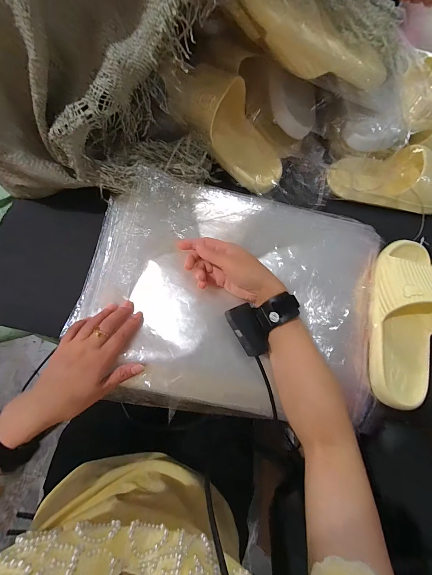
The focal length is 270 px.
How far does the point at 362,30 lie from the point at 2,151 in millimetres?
465

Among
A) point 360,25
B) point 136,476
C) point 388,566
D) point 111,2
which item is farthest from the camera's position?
point 136,476

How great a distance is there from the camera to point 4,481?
11.13 inches

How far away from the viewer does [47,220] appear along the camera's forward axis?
437 mm

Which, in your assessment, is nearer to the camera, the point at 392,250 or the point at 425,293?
the point at 425,293

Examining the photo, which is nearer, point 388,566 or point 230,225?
point 388,566

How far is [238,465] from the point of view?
1.789 feet

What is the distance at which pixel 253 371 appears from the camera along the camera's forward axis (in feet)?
1.245

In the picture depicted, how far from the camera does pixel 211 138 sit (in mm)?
416

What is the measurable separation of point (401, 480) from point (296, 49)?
97.6 cm

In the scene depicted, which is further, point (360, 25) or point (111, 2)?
point (360, 25)

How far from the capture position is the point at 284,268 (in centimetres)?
40.8

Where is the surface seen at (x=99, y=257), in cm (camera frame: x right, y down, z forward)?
(-16.6, -4.3, 38.8)

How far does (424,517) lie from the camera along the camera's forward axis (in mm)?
674

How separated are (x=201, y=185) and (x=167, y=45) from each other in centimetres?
15.9

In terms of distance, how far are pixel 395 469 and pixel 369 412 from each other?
54.3 centimetres

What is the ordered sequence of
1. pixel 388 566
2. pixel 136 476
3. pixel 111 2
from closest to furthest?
pixel 388 566
pixel 111 2
pixel 136 476

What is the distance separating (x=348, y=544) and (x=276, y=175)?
46.5 centimetres

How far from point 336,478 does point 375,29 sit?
53.4 cm

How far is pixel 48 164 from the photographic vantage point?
13.91 inches

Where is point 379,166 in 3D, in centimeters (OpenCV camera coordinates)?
(25.8, -19.1, 43.1)

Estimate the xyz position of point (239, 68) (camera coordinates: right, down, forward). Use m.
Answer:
(0.037, -0.339, 0.422)

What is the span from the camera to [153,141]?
36.3cm
